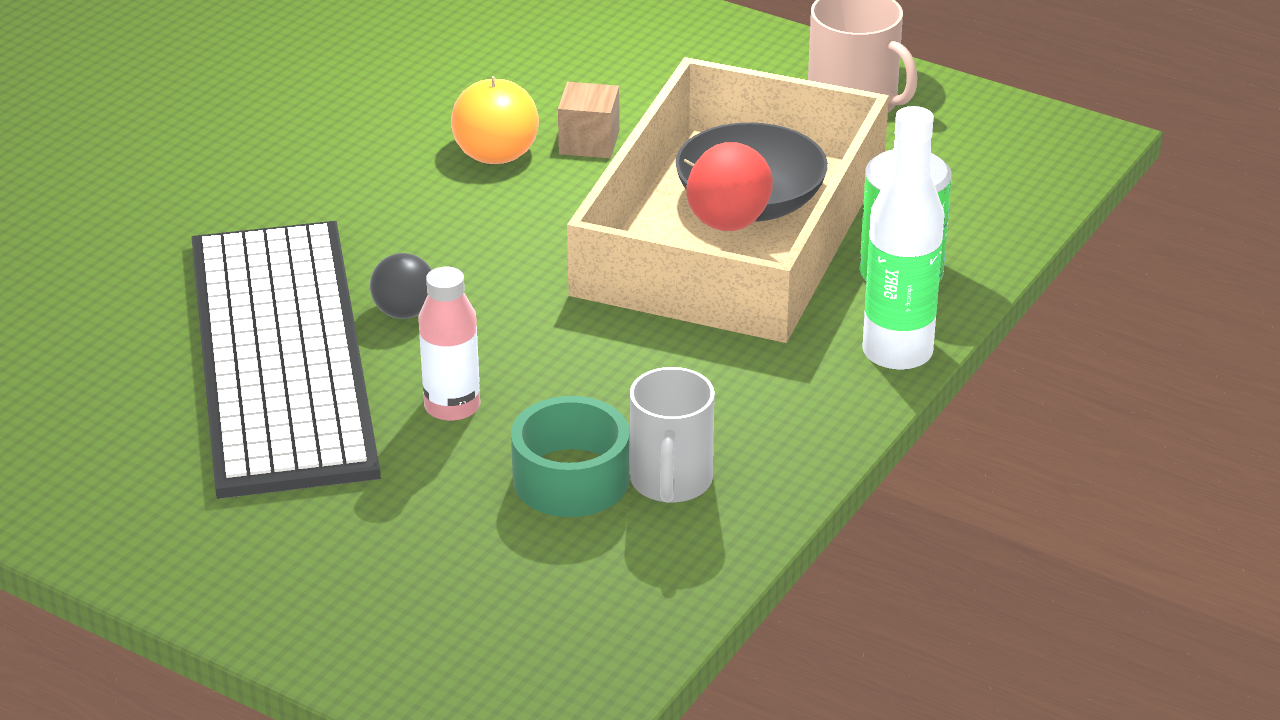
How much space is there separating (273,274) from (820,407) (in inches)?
19.62

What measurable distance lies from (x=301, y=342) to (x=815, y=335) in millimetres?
437

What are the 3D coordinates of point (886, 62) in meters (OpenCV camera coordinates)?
(0.235, -0.283, 2.474)

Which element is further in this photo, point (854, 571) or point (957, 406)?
point (957, 406)

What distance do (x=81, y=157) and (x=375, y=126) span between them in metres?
0.278

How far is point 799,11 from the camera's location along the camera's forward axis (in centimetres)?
449.2

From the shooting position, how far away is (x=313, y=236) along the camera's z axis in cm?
232.0

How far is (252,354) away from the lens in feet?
7.143

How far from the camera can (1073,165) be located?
243.9 centimetres

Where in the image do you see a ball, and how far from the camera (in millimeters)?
(400, 285), 2208 millimeters

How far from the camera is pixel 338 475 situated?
2.060m

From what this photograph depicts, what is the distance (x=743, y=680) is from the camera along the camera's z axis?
3.177 meters

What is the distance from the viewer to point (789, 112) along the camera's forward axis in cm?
243.5

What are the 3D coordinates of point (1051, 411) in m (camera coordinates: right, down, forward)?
(0.570, 0.071, 3.600)

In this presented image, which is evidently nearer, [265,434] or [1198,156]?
[265,434]

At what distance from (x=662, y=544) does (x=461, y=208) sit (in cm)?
50.1

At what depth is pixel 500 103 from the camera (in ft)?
7.858

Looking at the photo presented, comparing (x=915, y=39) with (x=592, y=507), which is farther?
(x=915, y=39)

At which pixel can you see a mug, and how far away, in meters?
[671, 434], 2.000 meters
